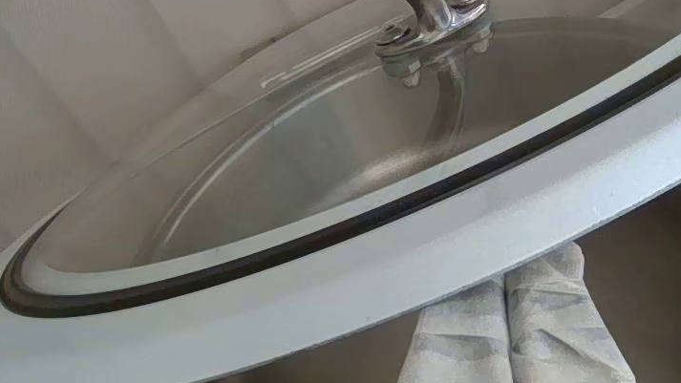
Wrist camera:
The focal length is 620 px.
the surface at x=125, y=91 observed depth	405 mm
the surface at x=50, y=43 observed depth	375 mm
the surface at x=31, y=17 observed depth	366 mm
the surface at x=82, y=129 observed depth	406 mm
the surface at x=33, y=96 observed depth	386 mm
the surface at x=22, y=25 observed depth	366 mm
